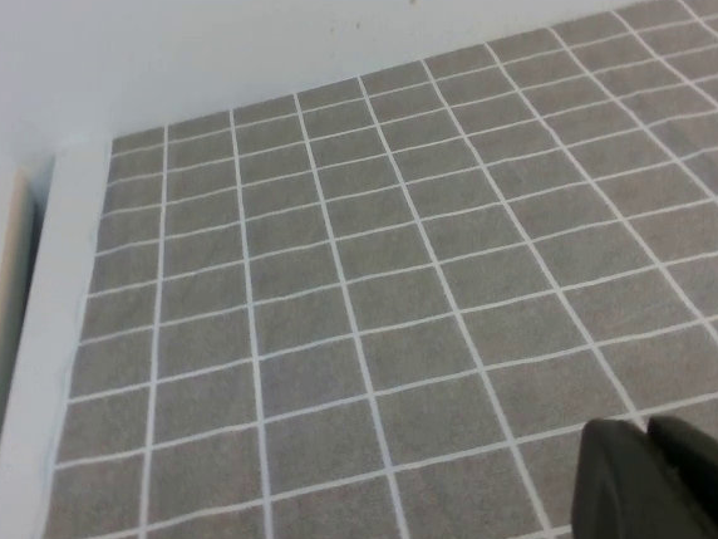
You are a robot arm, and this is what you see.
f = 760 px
**Any idea how far the point at (191, 153) is from the point at (665, 143) (centimeters)? Return JSON.**
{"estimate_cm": 32}

**How far off is the point at (665, 143) from whoever took this picture (centimeters)? Return JSON.**
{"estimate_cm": 47}

**how far away is the point at (68, 449) from the camera in this shot
In centimeters, please. Return JSON.**
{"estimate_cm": 35}

**How much more distant from the viewpoint is the point at (458, 253) than the point at (242, 471) (centimeters)? Return JSON.**
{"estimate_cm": 10}

**The point at (306, 243) or the point at (191, 153), which one's closer? Return JSON.**
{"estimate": "point at (306, 243)"}

